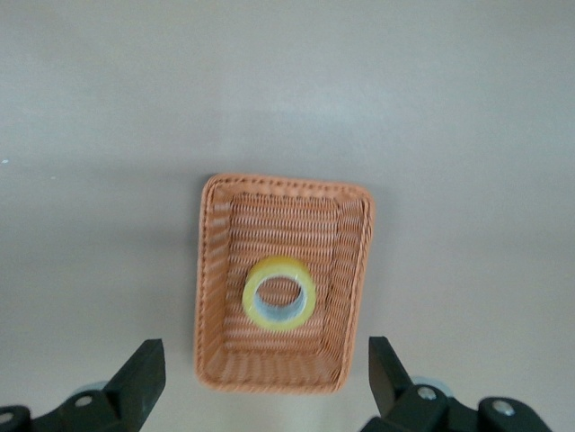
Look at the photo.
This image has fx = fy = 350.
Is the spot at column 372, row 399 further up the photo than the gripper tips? no
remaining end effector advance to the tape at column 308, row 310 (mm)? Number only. 359
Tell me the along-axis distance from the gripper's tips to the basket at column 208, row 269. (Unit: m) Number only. 0.348
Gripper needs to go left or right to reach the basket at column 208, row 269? left
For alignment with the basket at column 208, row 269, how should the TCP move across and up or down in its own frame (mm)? 106 left, 58 down
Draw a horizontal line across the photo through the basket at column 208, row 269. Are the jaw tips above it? no
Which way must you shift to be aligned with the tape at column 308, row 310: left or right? right
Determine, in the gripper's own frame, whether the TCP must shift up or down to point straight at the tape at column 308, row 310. down
